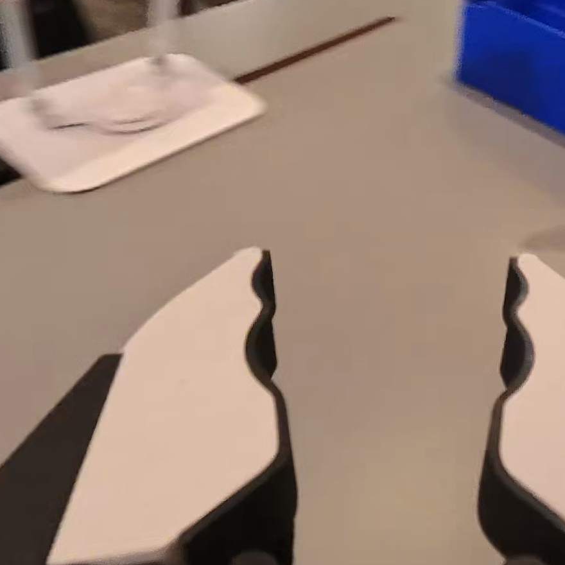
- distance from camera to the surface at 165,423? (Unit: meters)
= 0.082
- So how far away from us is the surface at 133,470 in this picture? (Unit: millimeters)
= 76
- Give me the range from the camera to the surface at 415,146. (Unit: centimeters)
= 53.1
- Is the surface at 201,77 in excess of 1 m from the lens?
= no
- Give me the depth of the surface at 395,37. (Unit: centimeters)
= 70.5
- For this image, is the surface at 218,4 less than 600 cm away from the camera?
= yes
